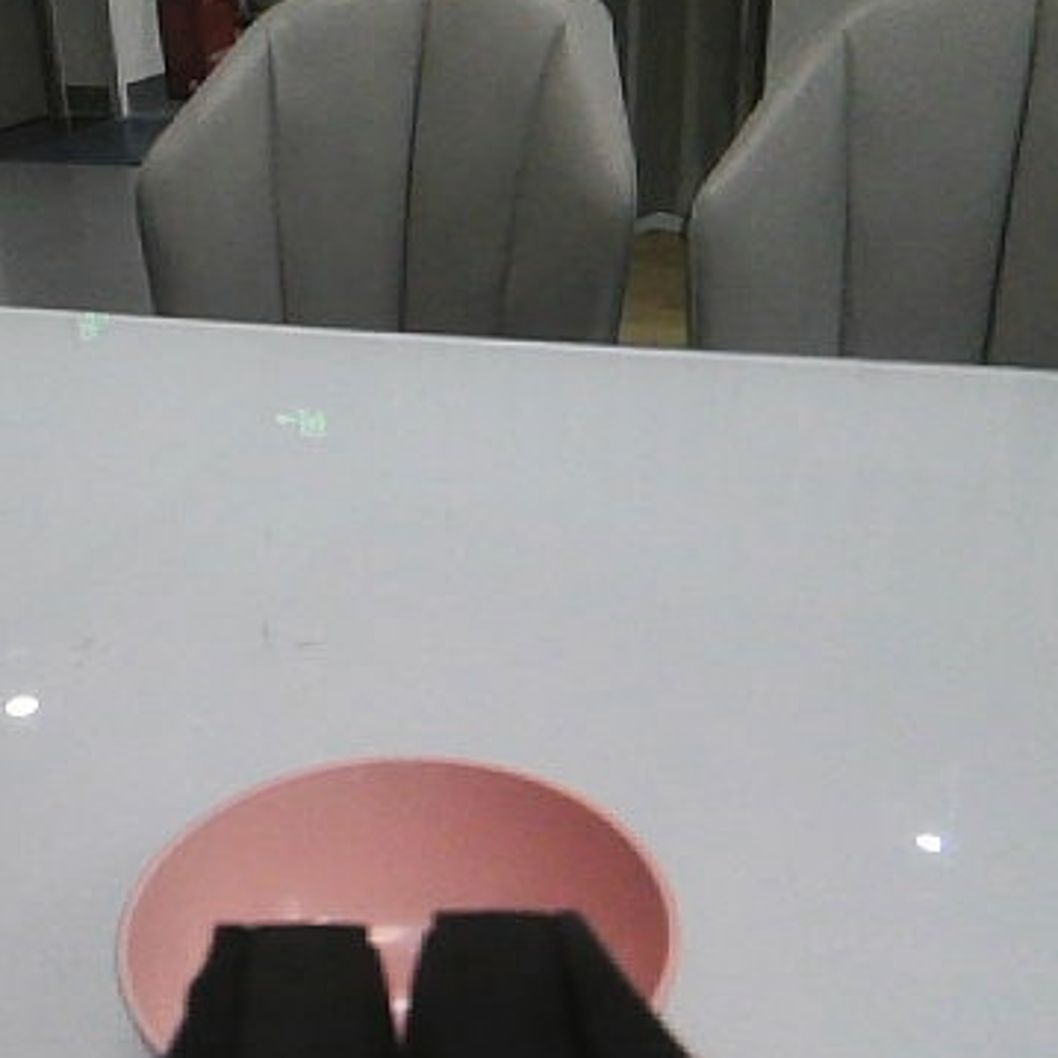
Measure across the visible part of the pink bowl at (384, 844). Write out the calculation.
Actual size ≈ 13.2 cm
Edges: (124, 919), (655, 868)
Size in the image = √((655 − 124)² + (919 − 868)²) = 533 px
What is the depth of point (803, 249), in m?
1.178
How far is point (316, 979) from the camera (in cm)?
10.1
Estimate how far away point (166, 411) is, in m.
0.833
